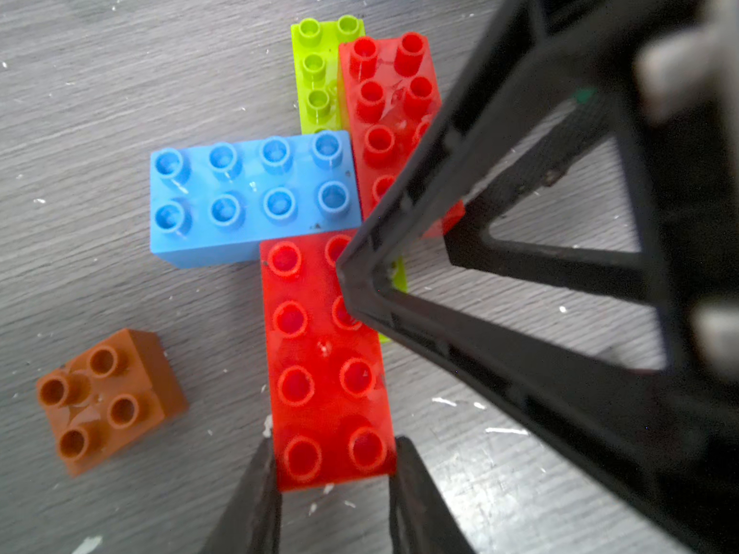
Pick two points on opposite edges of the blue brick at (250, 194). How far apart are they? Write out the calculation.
Actual size ≈ 3.5 cm
Endpoints: (245, 141), (258, 258)
Apparent size = √((258 − 245)² + (258 − 141)²) = 118 px
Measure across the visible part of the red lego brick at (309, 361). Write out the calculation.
Actual size ≈ 3.0 cm
Endpoints: (268, 366), (380, 353)
Apparent size = √((380 − 268)² + (366 − 353)²) = 113 px
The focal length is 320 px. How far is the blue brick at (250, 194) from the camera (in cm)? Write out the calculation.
Distance from the camera = focal length × actual size ÷ apparent size = 320 × 3.5 ÷ 118 = 9.5 cm
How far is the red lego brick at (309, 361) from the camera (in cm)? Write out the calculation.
Distance from the camera = focal length × actual size ÷ apparent size = 320 × 3.0 ÷ 113 = 8.5 cm
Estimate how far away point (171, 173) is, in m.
0.101
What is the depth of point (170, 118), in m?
0.144
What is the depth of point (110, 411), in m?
0.097
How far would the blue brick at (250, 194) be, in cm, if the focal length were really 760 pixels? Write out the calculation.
Distance from the camera = focal length × actual size ÷ apparent size = 760 × 3.5 ÷ 118 = 22.5 cm
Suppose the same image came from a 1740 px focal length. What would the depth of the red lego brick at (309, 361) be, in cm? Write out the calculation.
Distance from the camera = focal length × actual size ÷ apparent size = 1740 × 3.0 ÷ 113 = 46.2 cm
